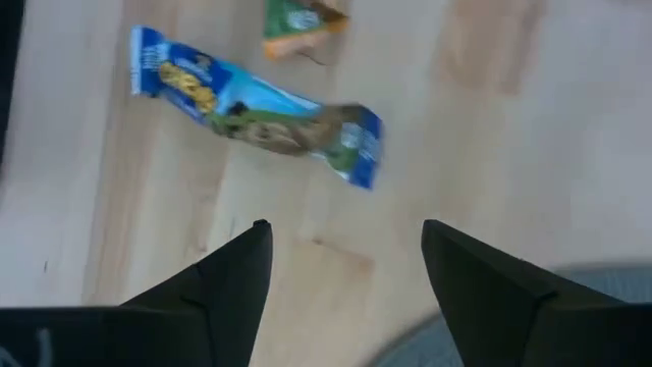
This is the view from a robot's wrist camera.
State the distance between the gripper fingertips and the blue bar seen at (260, 107). In mm, please. Number only.
=> 81
Operator check: the green wrapper seen at (301, 20) left or right of TCP?
=> left
Work out whether, in its camera frame, the gripper shifts up or down to point straight at the green wrapper seen at (301, 20).
=> up
